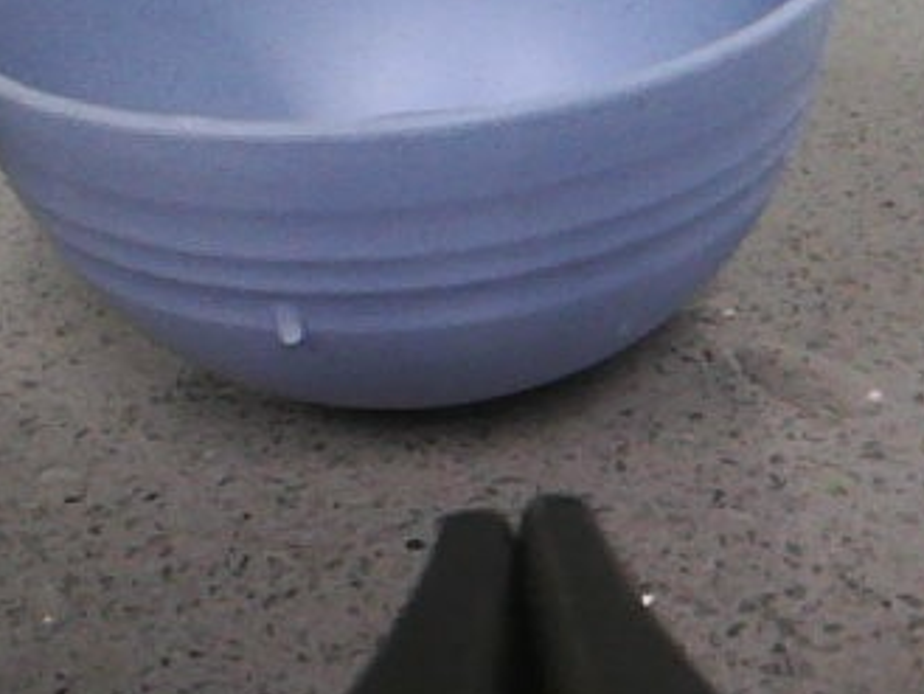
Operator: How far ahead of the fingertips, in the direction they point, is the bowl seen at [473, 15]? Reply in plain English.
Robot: To be level with the bowl seen at [473, 15], the gripper must still advance 0.205 meters.
